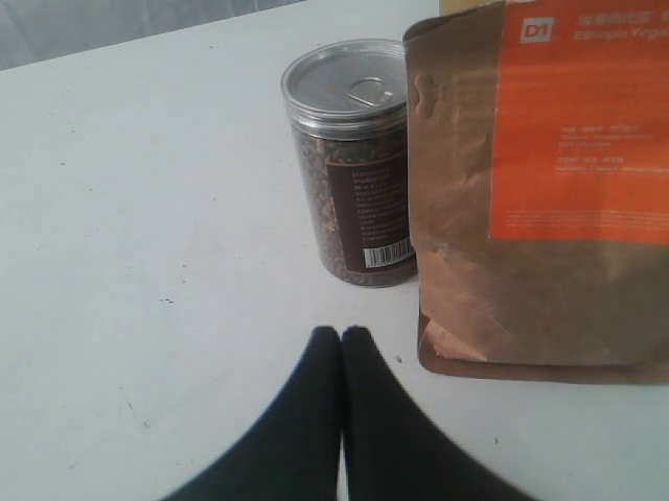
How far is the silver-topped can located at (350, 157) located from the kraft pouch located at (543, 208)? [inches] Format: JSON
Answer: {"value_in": 3.4}
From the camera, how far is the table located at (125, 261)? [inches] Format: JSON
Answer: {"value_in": 14.1}
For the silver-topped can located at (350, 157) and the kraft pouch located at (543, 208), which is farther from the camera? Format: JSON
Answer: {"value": "silver-topped can"}
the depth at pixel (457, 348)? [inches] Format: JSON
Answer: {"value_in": 10.0}
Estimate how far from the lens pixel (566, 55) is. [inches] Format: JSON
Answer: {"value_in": 6.3}
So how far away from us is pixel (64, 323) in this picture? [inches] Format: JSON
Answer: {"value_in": 12.7}
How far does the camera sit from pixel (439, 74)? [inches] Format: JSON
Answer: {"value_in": 6.8}
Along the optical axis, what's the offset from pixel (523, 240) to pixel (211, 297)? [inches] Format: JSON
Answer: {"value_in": 4.7}
